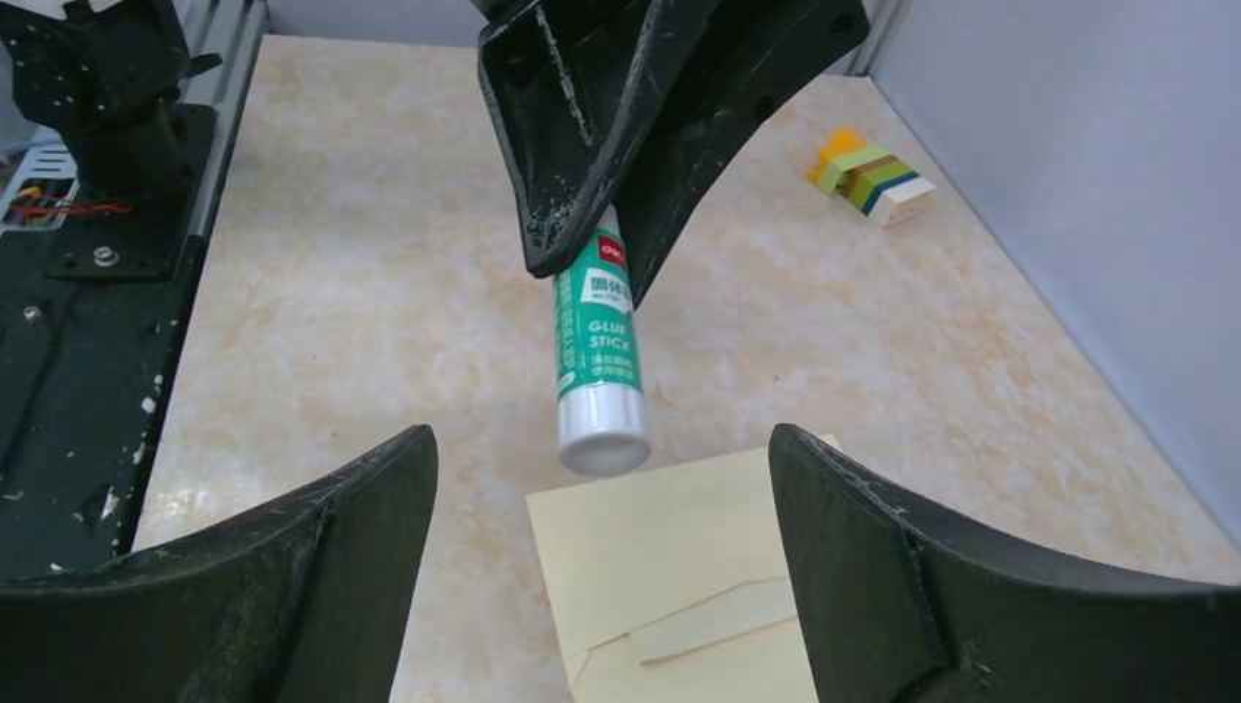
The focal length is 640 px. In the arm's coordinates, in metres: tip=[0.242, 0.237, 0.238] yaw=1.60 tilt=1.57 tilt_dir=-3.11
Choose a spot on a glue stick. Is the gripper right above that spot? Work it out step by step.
Glue stick: at (605, 435)
Spot straight below the gripper: (604, 443)
Gap right in the picture ≈ -0.003 m
Gap up in the picture ≈ -0.012 m
Picture right, in the arm's axes = (cos(yaw), sin(yaw)) = (cos(1.60), sin(1.60)) = (-0.029, 1.000)
Picture up, in the arm's axes = (-sin(yaw), cos(yaw)) = (-1.000, -0.029)
Move = gap right * picture right + gap up * picture up = -0.003 * (-0.029, 1.000) + (-0.012) * (-1.000, -0.029) = (0.012, -0.003) m
Goal = tip + move = (0.242, 0.237) + (0.012, -0.003) = (0.254, 0.234) m
Distance to move = sqrt(0.012^2 + (-0.003)^2) = 0.012 m
Lined up (within 0.02 m)? 0.012 < 0.02, so yes
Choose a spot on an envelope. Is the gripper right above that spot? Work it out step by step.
Envelope: at (660, 549)
Spot straight below the gripper: (604, 443)
Gap right in the picture ≈ 0.077 m
Gap up in the picture ≈ 0.072 m, after correcting for the viewing angle (in raw pixels, the point is below the landing spot)
Picture right, in the arm's axes = (cos(yaw), sin(yaw)) = (cos(1.60), sin(1.60)) = (-0.029, 1.000)
Picture up, in the arm's axes = (-sin(yaw), cos(yaw)) = (-1.000, -0.029)
Move = gap right * picture right + gap up * picture up = 0.077 * (-0.029, 1.000) + 0.072 * (-1.000, -0.029) = (-0.074, 0.075) m
Goal = tip + move = (0.242, 0.237) + (-0.074, 0.075) = (0.168, 0.312) m
Distance to move = sqrt((-0.074)^2 + 0.075^2) = 0.105 m
Lined up (within 0.02 m)? 0.105 >= 0.02, so no
